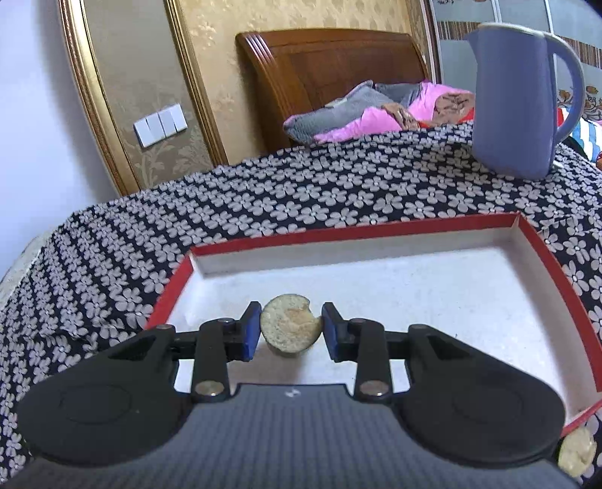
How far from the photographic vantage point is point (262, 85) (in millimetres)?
969

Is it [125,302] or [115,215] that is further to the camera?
[115,215]

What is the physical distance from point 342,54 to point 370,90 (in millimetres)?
248

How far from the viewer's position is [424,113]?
1132 mm

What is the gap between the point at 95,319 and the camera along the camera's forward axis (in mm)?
245

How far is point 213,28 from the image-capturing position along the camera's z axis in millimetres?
809

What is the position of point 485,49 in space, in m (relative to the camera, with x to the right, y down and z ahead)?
(0.277, -0.273, 0.256)

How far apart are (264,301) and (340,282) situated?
6.4 centimetres

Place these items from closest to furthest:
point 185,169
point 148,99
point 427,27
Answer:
point 148,99
point 185,169
point 427,27

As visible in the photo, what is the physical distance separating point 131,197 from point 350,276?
1.677 ft

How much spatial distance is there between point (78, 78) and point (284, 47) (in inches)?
32.07

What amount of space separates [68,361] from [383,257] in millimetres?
336

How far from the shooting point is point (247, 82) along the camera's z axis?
99.5 centimetres

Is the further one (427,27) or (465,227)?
(427,27)

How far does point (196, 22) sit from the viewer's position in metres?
0.752

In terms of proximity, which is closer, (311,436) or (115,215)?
(311,436)

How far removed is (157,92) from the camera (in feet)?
2.415

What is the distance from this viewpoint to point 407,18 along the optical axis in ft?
5.706

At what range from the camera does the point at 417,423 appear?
0.046 meters

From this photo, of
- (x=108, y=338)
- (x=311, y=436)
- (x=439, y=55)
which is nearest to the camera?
(x=311, y=436)

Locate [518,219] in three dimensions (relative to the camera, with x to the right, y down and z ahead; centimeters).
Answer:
(20.6, -1.9, 19.4)

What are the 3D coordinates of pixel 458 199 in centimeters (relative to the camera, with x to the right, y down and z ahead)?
(20.1, -4.9, 29.3)

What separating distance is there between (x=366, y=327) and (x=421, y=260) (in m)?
0.156
